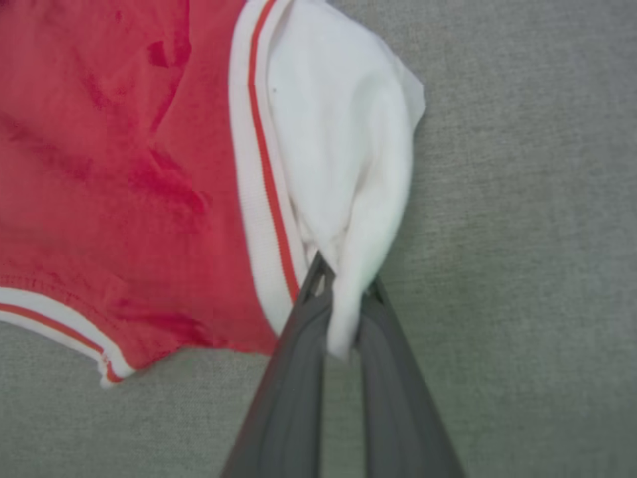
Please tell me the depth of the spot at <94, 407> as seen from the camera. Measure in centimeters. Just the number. 14.4
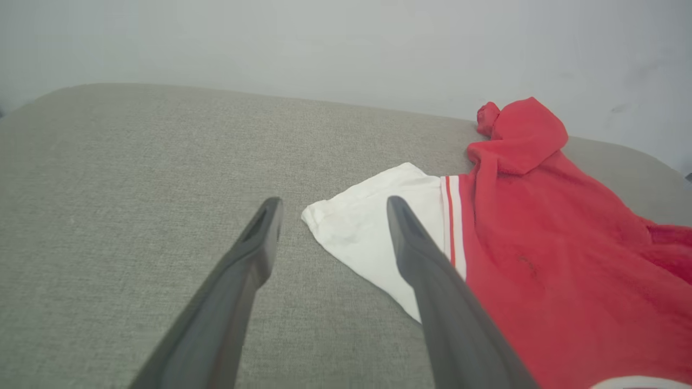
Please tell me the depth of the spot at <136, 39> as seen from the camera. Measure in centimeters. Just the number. 46.8
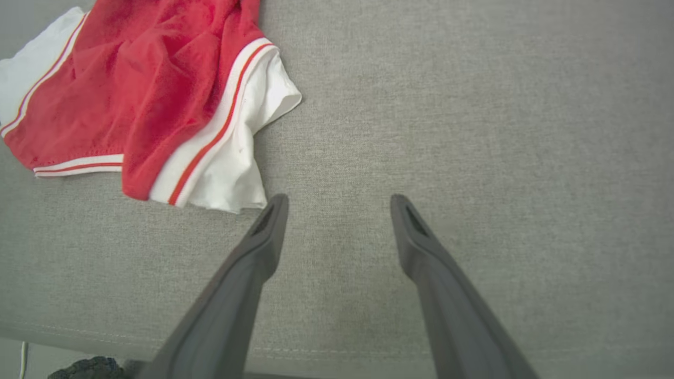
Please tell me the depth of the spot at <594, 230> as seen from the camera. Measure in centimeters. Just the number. 15.1
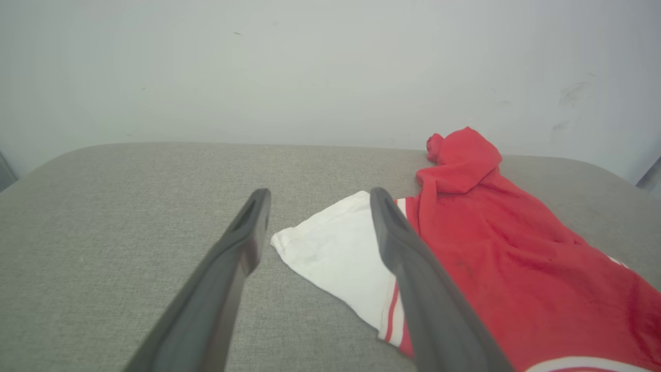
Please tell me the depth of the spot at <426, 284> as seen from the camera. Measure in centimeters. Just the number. 6.4
